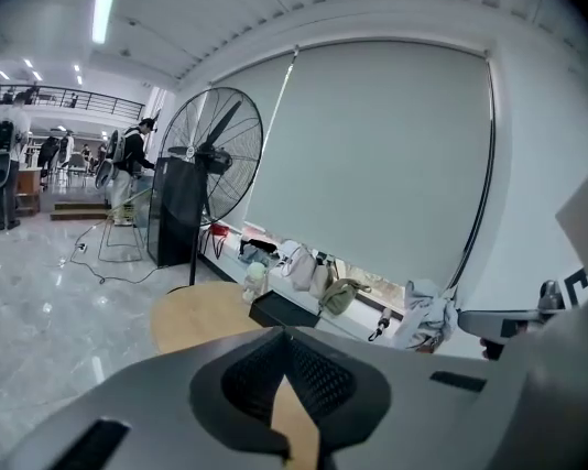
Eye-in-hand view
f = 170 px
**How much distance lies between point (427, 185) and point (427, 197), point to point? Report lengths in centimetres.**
7.7 cm.

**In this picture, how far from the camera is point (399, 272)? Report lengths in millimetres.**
997 mm.

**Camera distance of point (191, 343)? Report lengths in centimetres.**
38.8 cm.

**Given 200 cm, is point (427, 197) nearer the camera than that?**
Yes.

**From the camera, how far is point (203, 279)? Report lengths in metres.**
1.464 m.

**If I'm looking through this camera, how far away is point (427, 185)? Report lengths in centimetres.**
89.2 cm.

